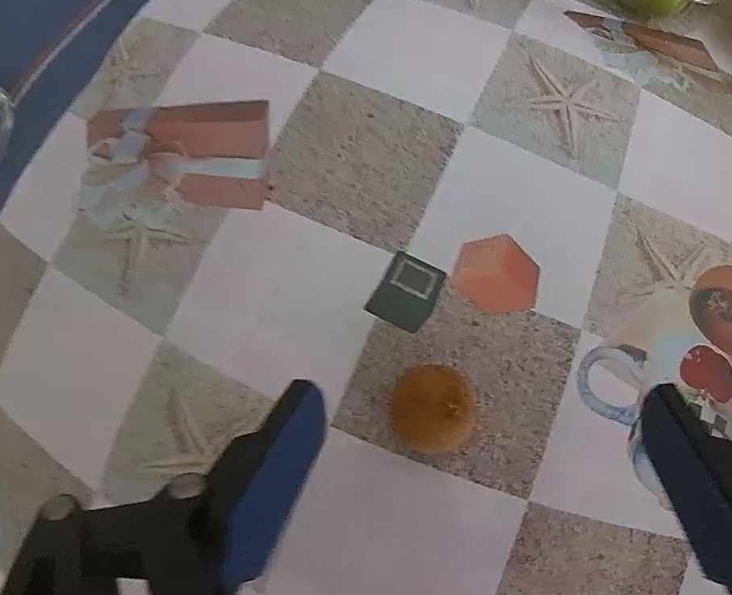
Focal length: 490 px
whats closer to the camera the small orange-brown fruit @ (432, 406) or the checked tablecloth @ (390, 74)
small orange-brown fruit

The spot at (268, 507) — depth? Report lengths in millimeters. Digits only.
81

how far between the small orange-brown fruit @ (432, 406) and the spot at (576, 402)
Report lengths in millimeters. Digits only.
54

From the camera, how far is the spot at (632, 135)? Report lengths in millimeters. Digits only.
181

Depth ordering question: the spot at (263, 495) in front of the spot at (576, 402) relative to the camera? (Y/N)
Y

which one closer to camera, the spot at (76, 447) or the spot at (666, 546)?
spot at (666, 546)

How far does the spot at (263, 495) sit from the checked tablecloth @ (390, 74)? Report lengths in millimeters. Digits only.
171

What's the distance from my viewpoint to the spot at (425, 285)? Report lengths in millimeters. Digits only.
166

